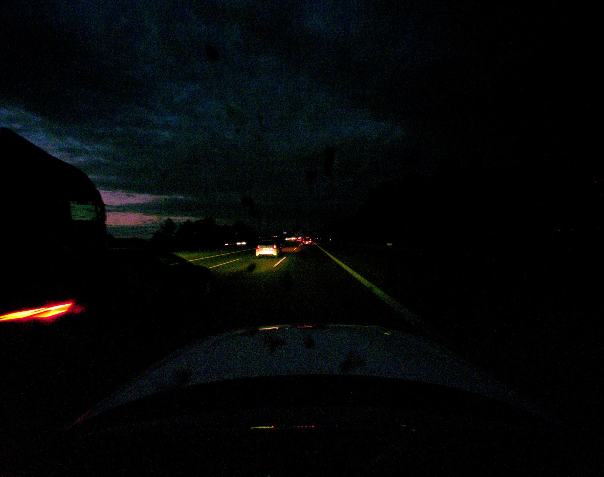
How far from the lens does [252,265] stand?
13.3 m

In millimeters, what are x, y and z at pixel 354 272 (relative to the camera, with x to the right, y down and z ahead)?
(2084, 1524, 9748)

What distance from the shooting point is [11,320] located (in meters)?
1.85

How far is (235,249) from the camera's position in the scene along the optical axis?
3028 centimetres

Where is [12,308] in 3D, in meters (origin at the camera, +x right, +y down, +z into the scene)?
(-2.54, 0.60, 1.95)

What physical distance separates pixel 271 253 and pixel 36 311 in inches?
564

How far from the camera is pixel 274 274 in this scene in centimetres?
977

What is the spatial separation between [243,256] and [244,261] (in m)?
5.59

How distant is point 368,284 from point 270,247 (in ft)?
33.9

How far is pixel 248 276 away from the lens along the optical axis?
927cm

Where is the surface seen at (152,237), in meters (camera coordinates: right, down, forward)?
(-33.93, 0.14, 49.87)

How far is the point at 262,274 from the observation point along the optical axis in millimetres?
9674

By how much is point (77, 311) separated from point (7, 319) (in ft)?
1.79

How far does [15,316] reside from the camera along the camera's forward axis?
6.26ft

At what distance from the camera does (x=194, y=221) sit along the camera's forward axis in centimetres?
6735

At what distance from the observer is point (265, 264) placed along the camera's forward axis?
44.8ft
